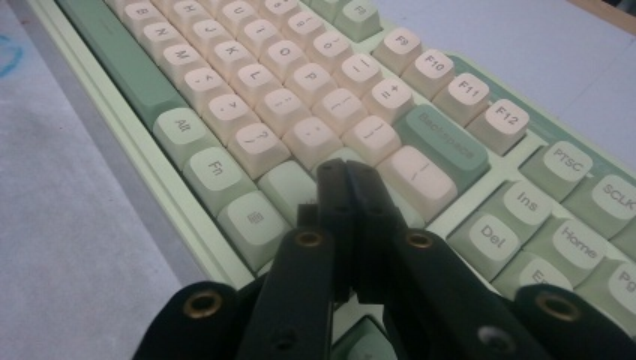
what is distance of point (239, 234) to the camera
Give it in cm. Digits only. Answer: 10.0
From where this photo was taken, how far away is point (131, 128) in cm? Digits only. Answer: 12.5
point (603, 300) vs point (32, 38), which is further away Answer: point (32, 38)
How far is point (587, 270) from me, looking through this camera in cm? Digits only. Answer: 10.0
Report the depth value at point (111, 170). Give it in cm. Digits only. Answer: 13.7
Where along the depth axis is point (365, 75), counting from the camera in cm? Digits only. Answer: 13.7
